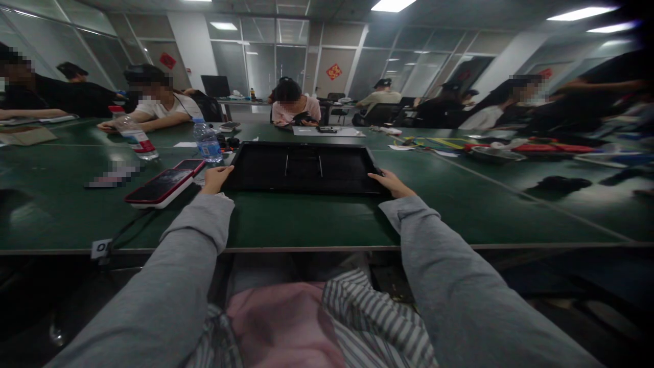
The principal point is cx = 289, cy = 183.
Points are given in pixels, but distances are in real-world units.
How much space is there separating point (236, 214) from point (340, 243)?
23.4 centimetres

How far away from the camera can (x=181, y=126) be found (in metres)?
1.16

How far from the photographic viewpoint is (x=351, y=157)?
573mm

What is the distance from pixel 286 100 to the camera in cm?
108.0

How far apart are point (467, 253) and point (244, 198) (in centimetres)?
44.5

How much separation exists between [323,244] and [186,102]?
1.64m

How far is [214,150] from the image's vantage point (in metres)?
0.60

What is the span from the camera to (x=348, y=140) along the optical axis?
1008 millimetres

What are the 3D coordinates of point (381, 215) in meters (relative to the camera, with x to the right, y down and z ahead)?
(0.222, 0.102, 0.380)

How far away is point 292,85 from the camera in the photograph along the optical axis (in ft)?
3.44

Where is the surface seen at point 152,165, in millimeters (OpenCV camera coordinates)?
(-540, -97, 628)

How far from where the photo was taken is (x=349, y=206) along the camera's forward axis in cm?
40.9

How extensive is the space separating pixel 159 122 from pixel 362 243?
1458mm

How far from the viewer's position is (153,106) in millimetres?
1239

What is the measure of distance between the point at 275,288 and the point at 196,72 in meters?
7.00

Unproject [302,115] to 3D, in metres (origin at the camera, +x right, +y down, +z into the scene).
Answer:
(0.114, -0.740, 1.307)

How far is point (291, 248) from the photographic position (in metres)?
0.30
